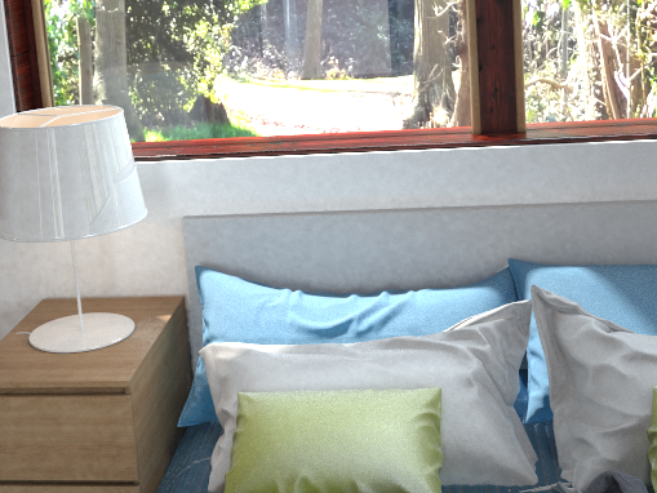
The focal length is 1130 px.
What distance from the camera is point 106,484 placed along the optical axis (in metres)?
2.76

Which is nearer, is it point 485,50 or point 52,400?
point 52,400

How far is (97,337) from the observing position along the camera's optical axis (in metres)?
2.92

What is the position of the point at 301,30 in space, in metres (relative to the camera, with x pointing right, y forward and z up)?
(-0.08, 3.16, 0.61)

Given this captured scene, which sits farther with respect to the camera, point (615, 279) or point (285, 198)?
point (285, 198)

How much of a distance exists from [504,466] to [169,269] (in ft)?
3.83

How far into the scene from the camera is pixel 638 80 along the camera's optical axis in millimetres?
3119

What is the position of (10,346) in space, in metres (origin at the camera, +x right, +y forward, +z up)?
(-0.83, 2.93, -0.26)

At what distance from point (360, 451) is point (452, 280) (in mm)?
831

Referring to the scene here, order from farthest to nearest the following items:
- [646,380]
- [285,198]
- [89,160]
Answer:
[285,198], [89,160], [646,380]

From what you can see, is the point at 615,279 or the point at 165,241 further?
the point at 165,241

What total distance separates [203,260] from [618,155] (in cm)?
117

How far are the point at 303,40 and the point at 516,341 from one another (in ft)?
3.39

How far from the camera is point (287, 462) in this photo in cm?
244

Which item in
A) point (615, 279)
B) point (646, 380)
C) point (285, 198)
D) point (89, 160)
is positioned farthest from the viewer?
point (285, 198)

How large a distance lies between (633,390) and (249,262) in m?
1.12

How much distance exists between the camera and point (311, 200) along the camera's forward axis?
316 centimetres

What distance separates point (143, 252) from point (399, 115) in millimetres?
833

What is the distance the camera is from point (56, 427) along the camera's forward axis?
2.72 m

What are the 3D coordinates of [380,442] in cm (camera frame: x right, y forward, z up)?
(11, 245, -41)

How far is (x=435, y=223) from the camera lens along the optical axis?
3.10 meters

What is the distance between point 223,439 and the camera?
268cm

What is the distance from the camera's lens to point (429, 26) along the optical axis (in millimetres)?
3127
